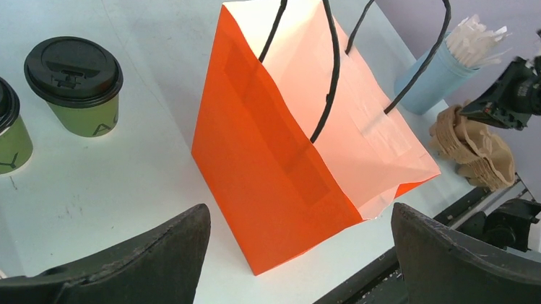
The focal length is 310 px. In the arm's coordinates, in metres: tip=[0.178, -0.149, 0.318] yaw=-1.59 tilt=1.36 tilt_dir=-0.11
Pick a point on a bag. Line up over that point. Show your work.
Bag: at (296, 188)
Going straight down, the gripper lands at: (211, 282)
Offset right in the image ≈ 0.036 m
Offset up in the image ≈ 0.055 m
Image right, in the arm's axes = (cos(yaw), sin(yaw)) = (cos(-1.59), sin(-1.59)) = (-0.019, -1.000)
Image up, in the arm's axes = (-sin(yaw), cos(yaw)) = (1.000, -0.019)
Move = offset right × image right + offset up × image up = 0.036 × (-0.019, -1.000) + 0.055 × (1.000, -0.019) = (0.054, -0.037) m
Goal = tip + move = (0.178, -0.149) + (0.054, -0.037) = (0.232, -0.186) m
Length of the move = √(0.054² + (-0.037)²) = 0.065 m
Lined up before moving (within 0.02 m)? 0.065 ≥ 0.02, so no
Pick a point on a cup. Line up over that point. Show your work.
Cup: at (14, 142)
Going straight down, the gripper lands at: (211, 282)
Offset right in the image ≈ -0.228 m
Offset up in the image ≈ 0.123 m
Image right, in the arm's axes = (cos(yaw), sin(yaw)) = (cos(-1.59), sin(-1.59)) = (-0.019, -1.000)
Image up, in the arm's axes = (-sin(yaw), cos(yaw)) = (1.000, -0.019)
Move = offset right × image right + offset up × image up = -0.228 × (-0.019, -1.000) + 0.123 × (1.000, -0.019) = (0.127, 0.226) m
Goal = tip + move = (0.178, -0.149) + (0.127, 0.226) = (0.305, 0.077) m
Length of the move = √(0.127² + 0.226²) = 0.259 m
Lined up before moving (within 0.02 m)? 0.259 ≥ 0.02, so no
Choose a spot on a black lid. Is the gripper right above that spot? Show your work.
Black lid: at (73, 70)
Going straight down, the gripper lands at: (211, 282)
Offset right in the image ≈ -0.188 m
Offset up in the image ≈ 0.197 m
Image right, in the arm's axes = (cos(yaw), sin(yaw)) = (cos(-1.59), sin(-1.59)) = (-0.019, -1.000)
Image up, in the arm's axes = (-sin(yaw), cos(yaw)) = (1.000, -0.019)
Move = offset right × image right + offset up × image up = -0.188 × (-0.019, -1.000) + 0.197 × (1.000, -0.019) = (0.201, 0.184) m
Goal = tip + move = (0.178, -0.149) + (0.201, 0.184) = (0.379, 0.035) m
Length of the move = √(0.201² + 0.184²) = 0.273 m
Lined up (within 0.02 m)? 0.273 ≥ 0.02, so no
